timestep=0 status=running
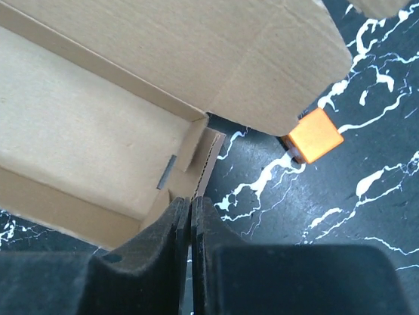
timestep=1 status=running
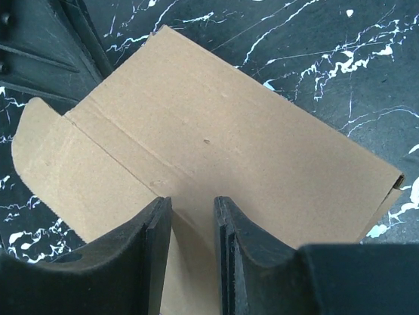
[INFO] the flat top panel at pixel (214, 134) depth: 6.6 in
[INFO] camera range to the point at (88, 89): 7.9 in
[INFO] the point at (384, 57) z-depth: 7.9 in
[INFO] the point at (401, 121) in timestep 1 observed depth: 7.8 in
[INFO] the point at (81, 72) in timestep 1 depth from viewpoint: 7.7 in
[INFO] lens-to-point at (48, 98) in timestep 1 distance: 7.8 in
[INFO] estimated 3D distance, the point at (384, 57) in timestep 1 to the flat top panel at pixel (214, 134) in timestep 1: 5.2 in
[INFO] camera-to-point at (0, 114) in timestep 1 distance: 13.3 in
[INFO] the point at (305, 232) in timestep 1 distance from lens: 5.9 in
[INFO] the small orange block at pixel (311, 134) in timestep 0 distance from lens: 7.9 in
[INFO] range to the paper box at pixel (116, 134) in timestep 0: 9.1 in
